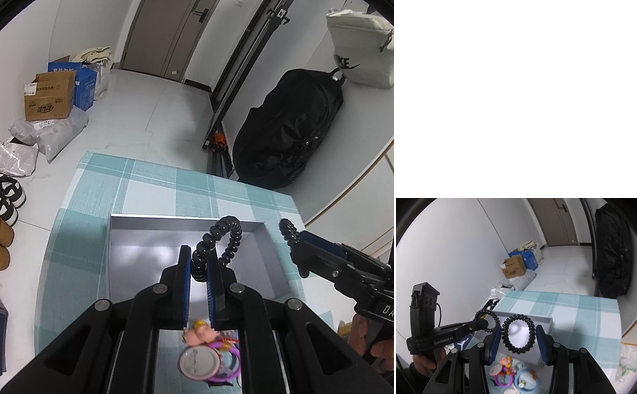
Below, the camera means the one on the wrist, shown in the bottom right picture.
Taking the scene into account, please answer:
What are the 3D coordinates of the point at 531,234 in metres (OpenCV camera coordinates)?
(0.276, -1.487, 1.618)

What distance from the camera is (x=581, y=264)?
1.045 m

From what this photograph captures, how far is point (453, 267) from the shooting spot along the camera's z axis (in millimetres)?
725

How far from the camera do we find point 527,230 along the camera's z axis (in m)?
1.484

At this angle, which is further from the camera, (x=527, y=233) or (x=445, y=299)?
(x=527, y=233)

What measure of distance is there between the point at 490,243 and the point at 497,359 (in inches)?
48.93

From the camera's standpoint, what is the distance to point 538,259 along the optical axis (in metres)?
1.406

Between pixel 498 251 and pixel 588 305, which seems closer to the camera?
pixel 588 305

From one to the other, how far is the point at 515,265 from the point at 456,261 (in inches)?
26.86

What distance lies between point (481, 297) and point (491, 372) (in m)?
1.000

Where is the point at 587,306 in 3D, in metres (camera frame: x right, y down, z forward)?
(0.195, 0.010, 0.214)

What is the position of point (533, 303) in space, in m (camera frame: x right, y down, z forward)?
(0.047, 0.003, 0.313)

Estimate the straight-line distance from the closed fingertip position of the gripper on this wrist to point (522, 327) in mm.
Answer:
127

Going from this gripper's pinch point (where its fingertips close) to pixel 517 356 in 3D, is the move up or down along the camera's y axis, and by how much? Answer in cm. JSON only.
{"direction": "down", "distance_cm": 9.3}

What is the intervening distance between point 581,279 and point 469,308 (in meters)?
1.317

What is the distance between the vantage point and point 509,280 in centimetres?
116.0

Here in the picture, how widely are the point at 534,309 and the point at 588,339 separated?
18.7cm

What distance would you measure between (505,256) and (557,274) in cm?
75.7

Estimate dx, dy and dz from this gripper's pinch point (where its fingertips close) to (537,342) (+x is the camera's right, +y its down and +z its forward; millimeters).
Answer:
(42, 59, 78)

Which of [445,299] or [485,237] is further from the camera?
[485,237]

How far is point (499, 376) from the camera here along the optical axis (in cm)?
16.1

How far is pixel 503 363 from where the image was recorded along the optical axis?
182 millimetres

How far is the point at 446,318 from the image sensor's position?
2.444 ft

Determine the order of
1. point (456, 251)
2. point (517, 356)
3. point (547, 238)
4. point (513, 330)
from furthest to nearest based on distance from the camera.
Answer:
point (547, 238)
point (456, 251)
point (513, 330)
point (517, 356)

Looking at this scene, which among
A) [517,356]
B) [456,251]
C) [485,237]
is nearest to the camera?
[517,356]

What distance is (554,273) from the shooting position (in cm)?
113.4

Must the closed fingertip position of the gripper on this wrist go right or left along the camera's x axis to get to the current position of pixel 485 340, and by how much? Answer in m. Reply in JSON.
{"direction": "left", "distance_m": 0.034}
